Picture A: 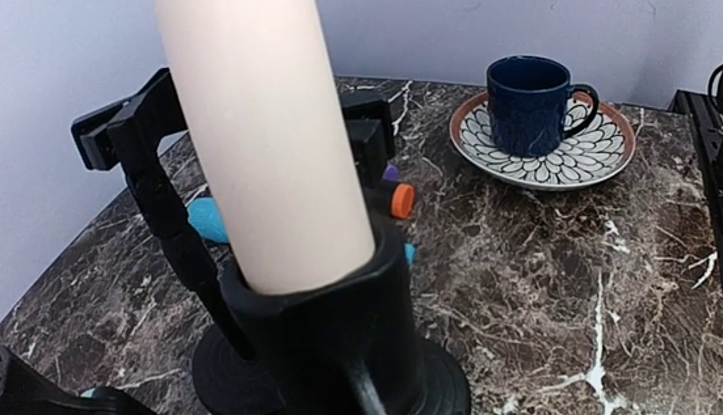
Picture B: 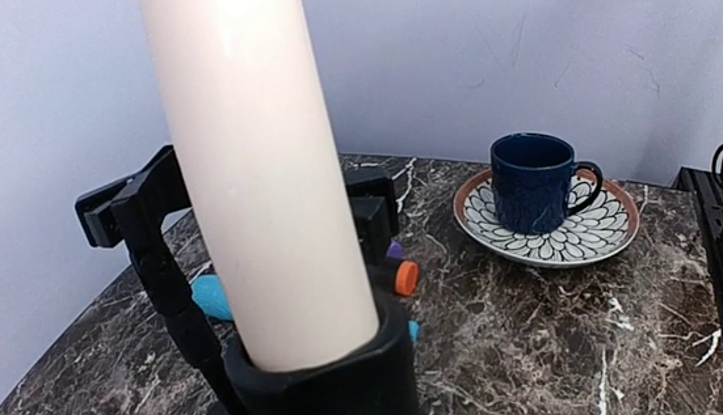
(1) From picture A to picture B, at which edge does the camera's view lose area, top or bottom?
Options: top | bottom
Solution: bottom
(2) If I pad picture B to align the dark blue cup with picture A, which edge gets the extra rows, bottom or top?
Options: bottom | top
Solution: bottom
